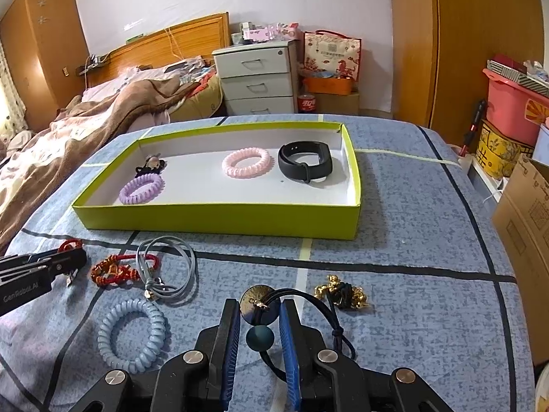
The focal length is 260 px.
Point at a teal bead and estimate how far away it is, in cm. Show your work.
Position in the image: (260, 338)
Opposite edges: (245, 338), (274, 338)
Span in the image = 274 - 245 = 29 px
Physical span ≈ 1.4 cm
Distance = focal length × physical span / span in the image = 260 × 1.4 / 29 = 12.6 cm
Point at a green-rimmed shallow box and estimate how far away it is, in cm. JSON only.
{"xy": [250, 207], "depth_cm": 17.3}
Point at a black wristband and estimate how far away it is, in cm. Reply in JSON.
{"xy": [295, 171], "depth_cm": 22.5}
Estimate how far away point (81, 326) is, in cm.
15.5
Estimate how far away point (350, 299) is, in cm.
13.9
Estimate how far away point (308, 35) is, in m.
1.10
